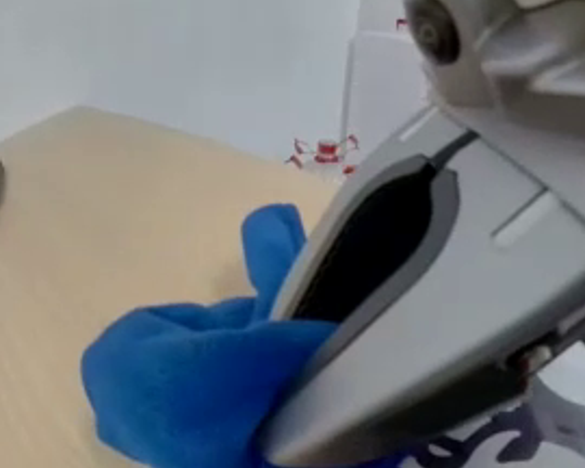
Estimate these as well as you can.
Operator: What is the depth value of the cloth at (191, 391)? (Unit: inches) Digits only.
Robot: 4.1
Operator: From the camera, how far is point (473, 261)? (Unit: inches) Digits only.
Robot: 2.6
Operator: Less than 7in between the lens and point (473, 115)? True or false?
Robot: true
